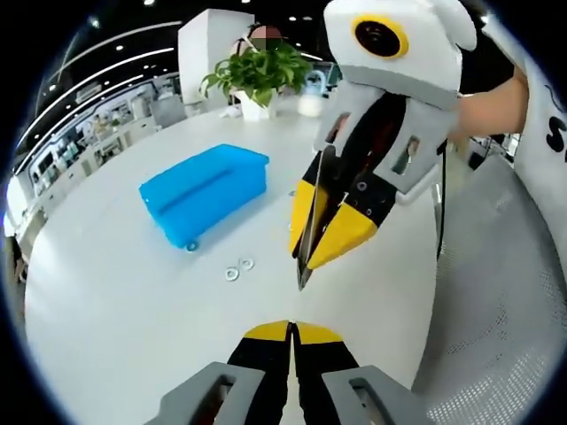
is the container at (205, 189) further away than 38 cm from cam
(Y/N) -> N
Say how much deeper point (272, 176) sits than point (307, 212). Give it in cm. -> 19.8 cm
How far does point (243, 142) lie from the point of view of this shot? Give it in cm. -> 43.5 cm
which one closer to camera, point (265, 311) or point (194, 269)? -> Point (265, 311)
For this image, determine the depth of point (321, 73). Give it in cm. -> 53.6 cm
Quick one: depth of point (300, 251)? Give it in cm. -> 12.1 cm
